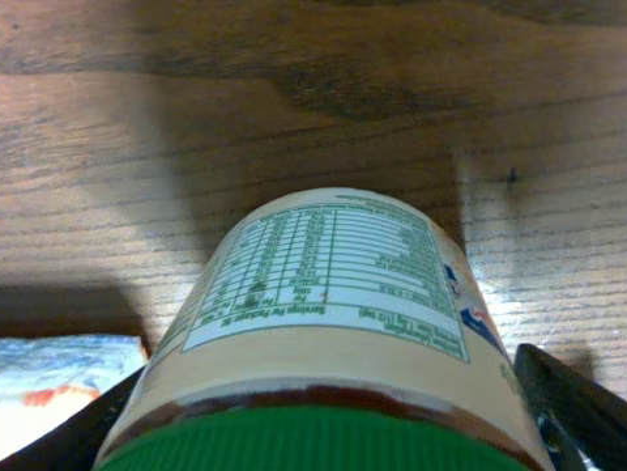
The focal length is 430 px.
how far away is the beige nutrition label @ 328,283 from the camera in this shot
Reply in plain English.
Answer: Maybe 6.5 cm.
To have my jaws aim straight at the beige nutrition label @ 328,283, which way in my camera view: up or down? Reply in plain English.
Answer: Up, in its own frame.
